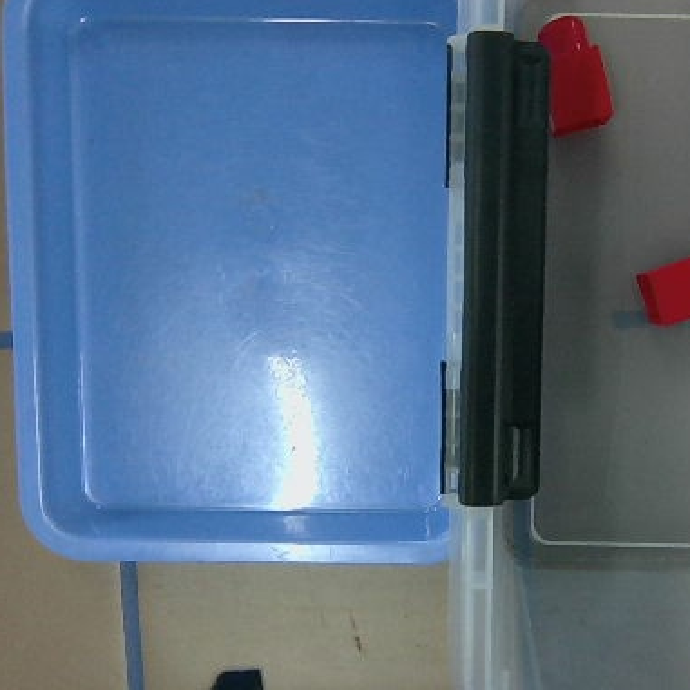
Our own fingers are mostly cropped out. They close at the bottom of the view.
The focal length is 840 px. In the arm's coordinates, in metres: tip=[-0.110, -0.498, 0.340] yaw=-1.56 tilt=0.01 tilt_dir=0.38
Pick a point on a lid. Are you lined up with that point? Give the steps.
Lid: at (229, 200)
Going straight down, the gripper lands at: (494, 482)
Error right in the picture ≈ -0.147 m
Error up in the picture ≈ 0.128 m
Picture right, in the arm's axes = (cos(yaw), sin(yaw)) = (cos(-1.56), sin(-1.56)) = (0.011, -1.000)
Picture up, in the arm's axes = (-sin(yaw), cos(yaw)) = (1.000, 0.011)
Move = error right * picture right + error up * picture up = -0.147 * (0.011, -1.000) + 0.128 * (1.000, 0.011) = (0.126, 0.148) m
Goal = tip + move = (-0.110, -0.498) + (0.126, 0.148) = (0.016, -0.350) m
Distance to move = sqrt(0.126^2 + 0.148^2) = 0.194 m
Lined up (within 0.02 m)? 0.194 >= 0.02, so no
